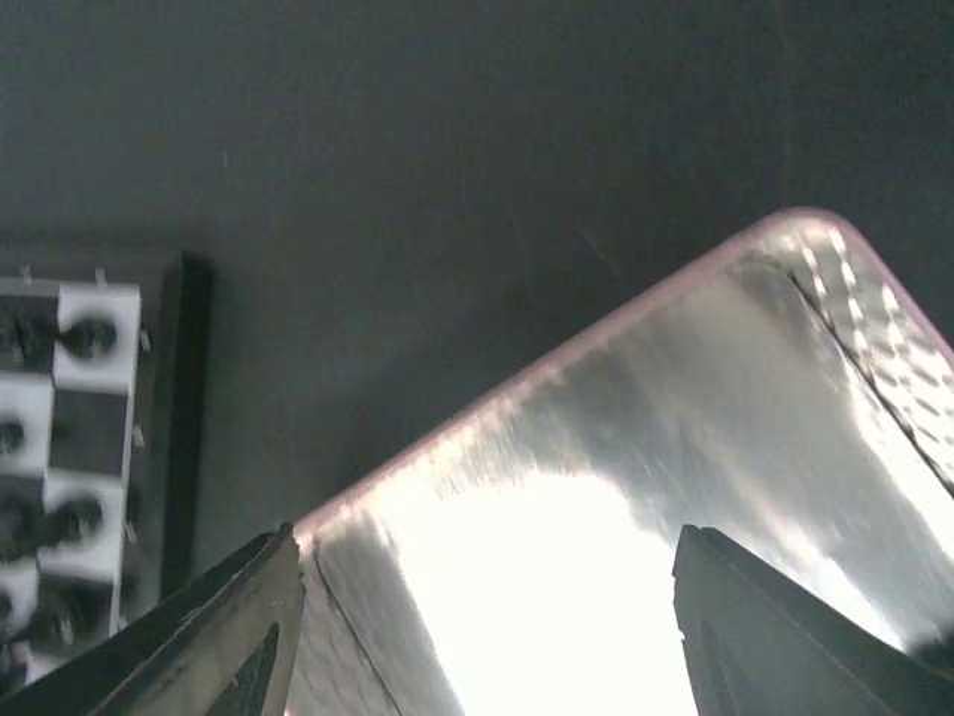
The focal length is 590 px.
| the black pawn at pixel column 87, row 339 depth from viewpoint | 18.8 centimeters. |
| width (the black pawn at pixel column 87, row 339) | 1.6 centimeters. |
